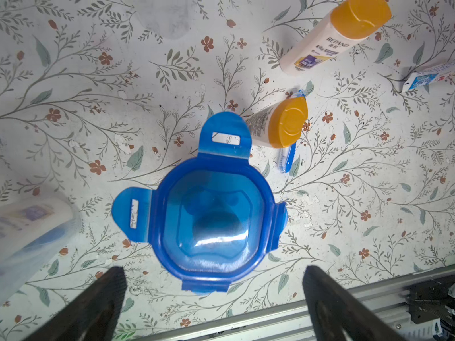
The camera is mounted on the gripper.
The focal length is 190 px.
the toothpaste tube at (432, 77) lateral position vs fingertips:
32 centimetres to the right
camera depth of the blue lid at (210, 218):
12 centimetres
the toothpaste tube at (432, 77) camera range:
29 centimetres
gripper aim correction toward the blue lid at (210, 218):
1 centimetre to the left / 1 centimetre up
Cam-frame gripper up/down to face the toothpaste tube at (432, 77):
up
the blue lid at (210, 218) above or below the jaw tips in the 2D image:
above
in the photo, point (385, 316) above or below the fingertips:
below
